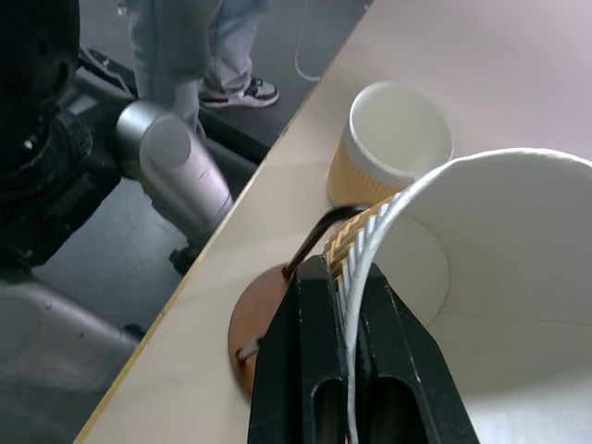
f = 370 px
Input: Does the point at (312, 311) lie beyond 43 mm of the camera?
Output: yes
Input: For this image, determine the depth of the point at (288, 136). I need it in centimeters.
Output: 32.1 cm
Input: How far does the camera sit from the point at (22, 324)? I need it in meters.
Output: 0.325 m
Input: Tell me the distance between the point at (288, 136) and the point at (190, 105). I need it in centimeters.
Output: 60.3 cm
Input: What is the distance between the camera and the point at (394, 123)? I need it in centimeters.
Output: 26.5 cm
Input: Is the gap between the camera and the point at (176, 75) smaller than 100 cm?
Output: yes
